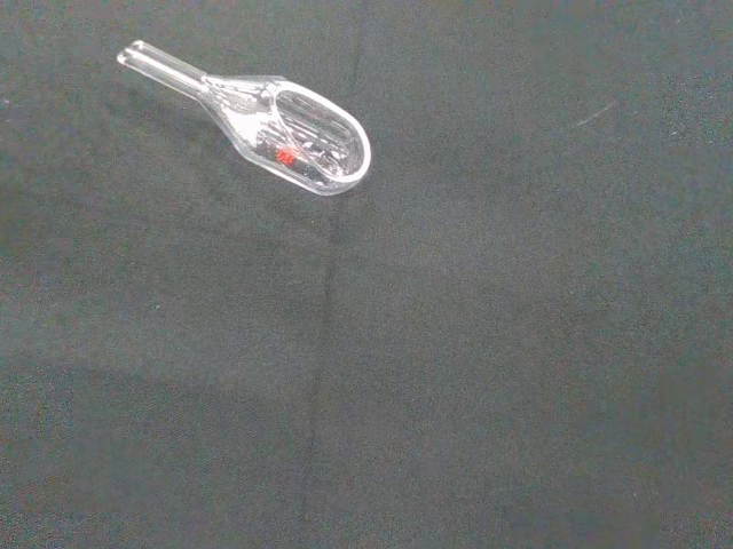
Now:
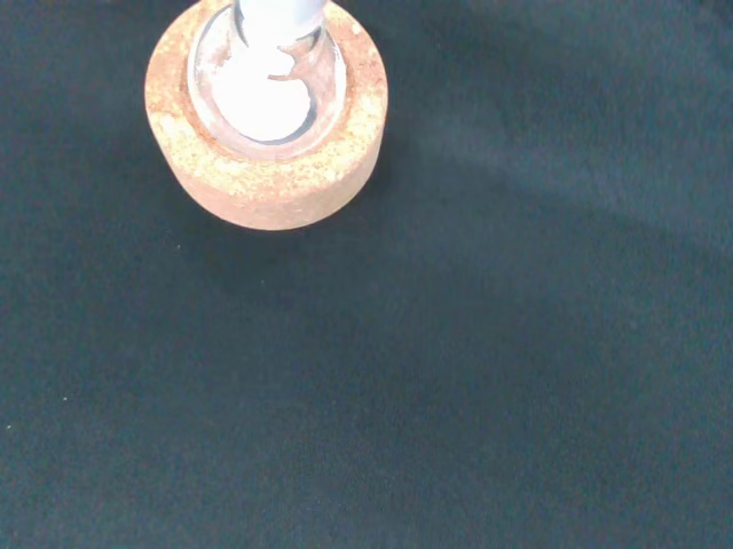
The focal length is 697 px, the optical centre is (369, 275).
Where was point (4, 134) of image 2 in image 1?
out of view
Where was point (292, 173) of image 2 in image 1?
out of view
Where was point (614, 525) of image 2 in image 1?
out of view
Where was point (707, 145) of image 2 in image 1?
[199, 280]
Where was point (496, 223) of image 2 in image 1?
out of view
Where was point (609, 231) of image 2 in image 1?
[89, 387]
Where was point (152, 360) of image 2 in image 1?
out of view
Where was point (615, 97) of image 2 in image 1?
[96, 242]
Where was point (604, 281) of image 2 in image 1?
[81, 446]
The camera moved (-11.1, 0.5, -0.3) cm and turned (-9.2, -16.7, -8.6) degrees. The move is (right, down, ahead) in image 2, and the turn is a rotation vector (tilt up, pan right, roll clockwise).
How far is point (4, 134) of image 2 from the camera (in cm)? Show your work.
In image 1: out of view, so can't triangulate
Depth ≈ 24.8 cm
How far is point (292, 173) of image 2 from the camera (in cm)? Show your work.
In image 1: out of view, so can't triangulate
Depth ≈ 22.3 cm
